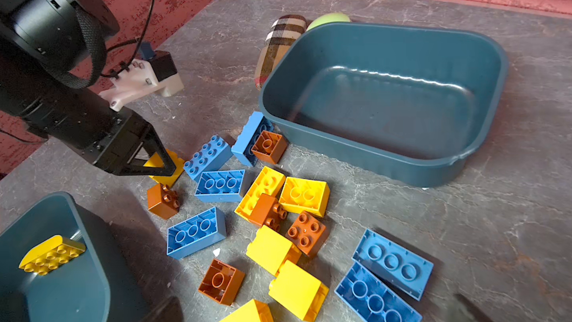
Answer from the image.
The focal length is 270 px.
Using top-left origin pixel coordinates, which of the blue lego located at (x=392, y=319) or the blue brick located at (x=201, y=231) has the minimum vertical coordinate?
A: the blue lego
B: the blue brick
Answer: B
Suppose the blue lego located at (x=392, y=319) leans over sideways onto the blue brick located at (x=201, y=231). Which side of the blue lego located at (x=392, y=319) should be propped, left or right, camera's view?
A: left
B: right
Answer: A
Someone faces the lens and wants the blue lego located at (x=392, y=319). Starting from the blue brick located at (x=201, y=231), which way should they reach, their right or left?
A: right
B: left
Answer: B
